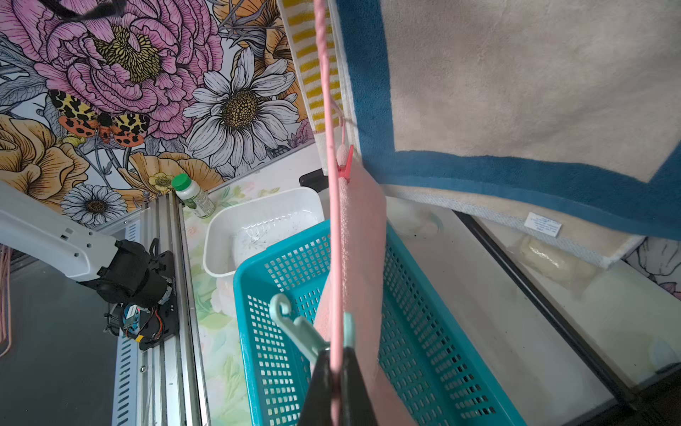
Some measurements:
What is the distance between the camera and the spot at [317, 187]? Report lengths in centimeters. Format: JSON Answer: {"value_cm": 59.0}
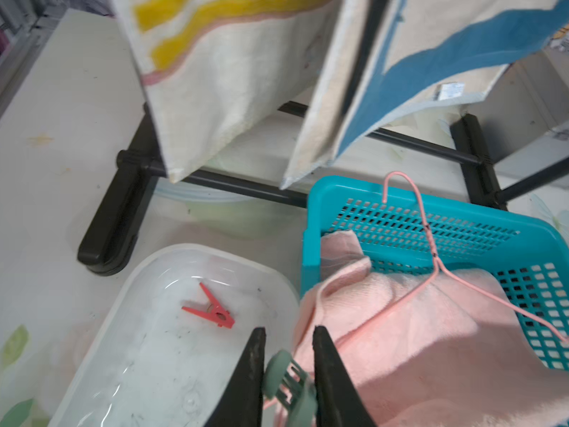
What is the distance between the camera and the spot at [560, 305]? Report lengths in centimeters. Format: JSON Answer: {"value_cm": 28.8}
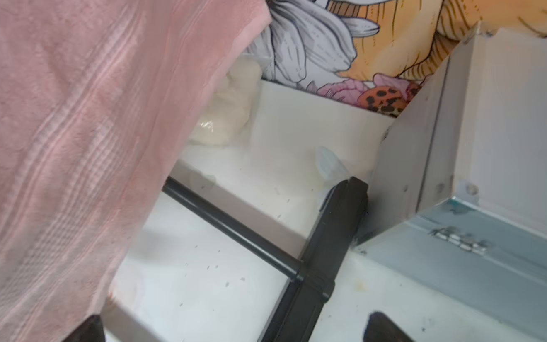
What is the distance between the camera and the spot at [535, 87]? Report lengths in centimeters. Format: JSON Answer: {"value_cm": 22.9}
